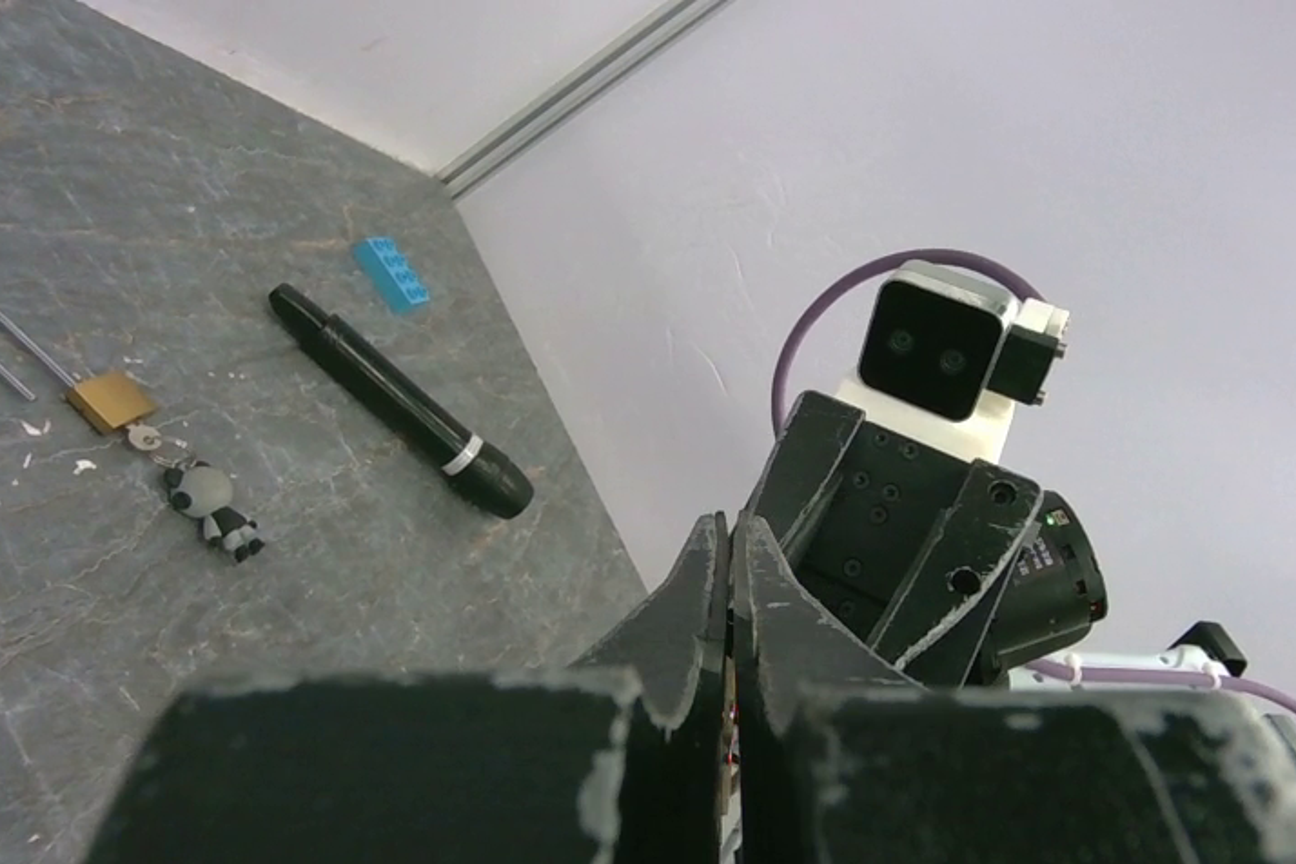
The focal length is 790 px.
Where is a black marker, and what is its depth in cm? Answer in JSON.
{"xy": [398, 405], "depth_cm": 56.9}
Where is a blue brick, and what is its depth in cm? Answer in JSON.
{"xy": [392, 273], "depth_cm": 66.3}
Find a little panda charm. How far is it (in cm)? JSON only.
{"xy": [216, 510], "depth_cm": 40.4}
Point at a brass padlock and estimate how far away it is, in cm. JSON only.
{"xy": [108, 402], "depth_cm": 38.2}
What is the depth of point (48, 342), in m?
0.382
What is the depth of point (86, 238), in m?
0.432
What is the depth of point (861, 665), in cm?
8.1
